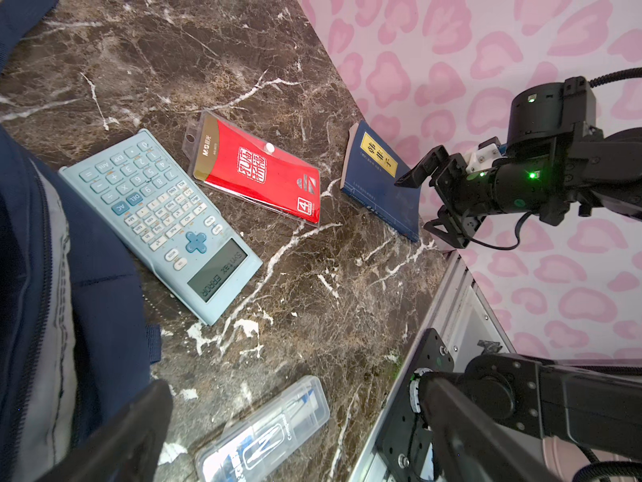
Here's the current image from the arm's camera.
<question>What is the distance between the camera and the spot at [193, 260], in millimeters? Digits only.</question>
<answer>229</answer>
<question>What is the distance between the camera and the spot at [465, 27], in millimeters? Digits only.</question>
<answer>449</answer>
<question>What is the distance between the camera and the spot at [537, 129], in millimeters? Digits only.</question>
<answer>316</answer>
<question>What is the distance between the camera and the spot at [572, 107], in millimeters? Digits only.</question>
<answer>302</answer>
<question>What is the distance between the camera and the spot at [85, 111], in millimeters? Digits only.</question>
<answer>220</answer>
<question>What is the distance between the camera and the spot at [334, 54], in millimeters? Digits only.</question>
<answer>567</answer>
